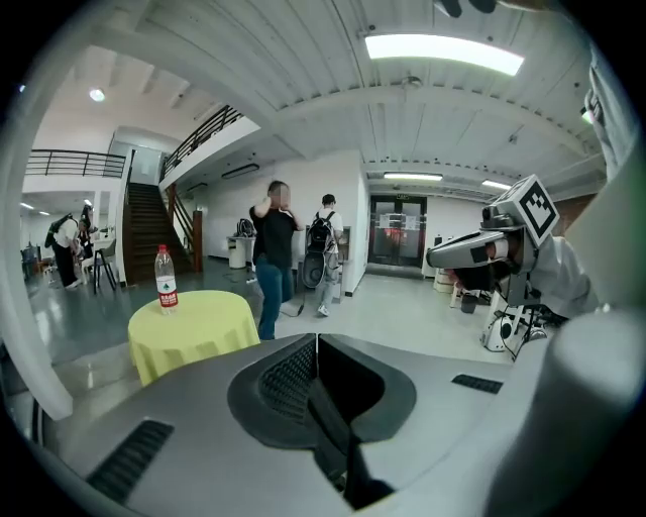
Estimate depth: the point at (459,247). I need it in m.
about 0.151 m
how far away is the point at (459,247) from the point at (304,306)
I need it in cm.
about 247.7 cm
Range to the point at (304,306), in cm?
about 244.5 cm
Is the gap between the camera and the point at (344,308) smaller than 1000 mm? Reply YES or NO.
NO
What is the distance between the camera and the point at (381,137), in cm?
about 217.1 cm
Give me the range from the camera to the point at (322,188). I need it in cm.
about 288.9 cm
